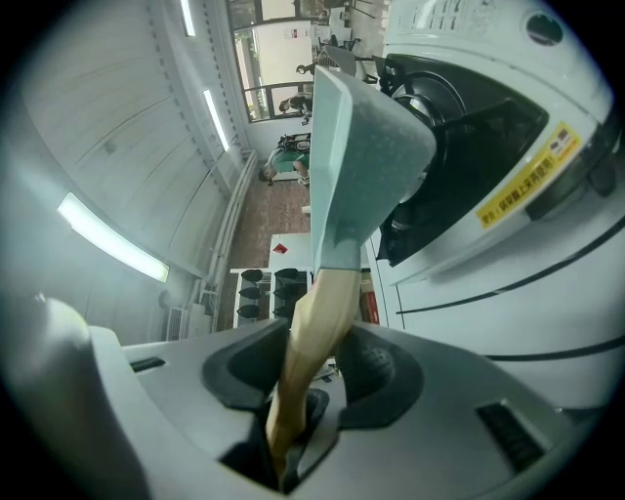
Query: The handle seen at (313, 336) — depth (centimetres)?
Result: Approx. 6.9 centimetres
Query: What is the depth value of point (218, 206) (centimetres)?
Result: Approx. 261.3 centimetres
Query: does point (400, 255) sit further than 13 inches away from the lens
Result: No
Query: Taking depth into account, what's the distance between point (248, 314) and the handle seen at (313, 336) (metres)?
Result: Approx. 1.645 metres
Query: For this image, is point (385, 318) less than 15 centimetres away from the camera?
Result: No
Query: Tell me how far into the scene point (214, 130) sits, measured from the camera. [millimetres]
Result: Approx. 2132 millimetres
